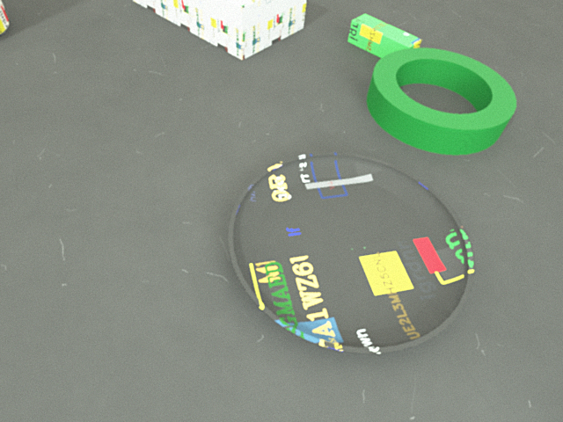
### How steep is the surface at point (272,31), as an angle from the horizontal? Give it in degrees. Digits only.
90

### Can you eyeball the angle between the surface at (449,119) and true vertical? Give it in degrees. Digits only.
90

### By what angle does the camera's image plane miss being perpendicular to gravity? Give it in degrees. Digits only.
40

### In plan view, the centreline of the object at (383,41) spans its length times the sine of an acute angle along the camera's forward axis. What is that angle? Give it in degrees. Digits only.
43

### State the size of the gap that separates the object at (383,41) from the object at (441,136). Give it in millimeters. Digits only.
5

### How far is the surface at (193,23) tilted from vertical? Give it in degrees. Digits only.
0

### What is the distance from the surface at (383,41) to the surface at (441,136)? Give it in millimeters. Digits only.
133

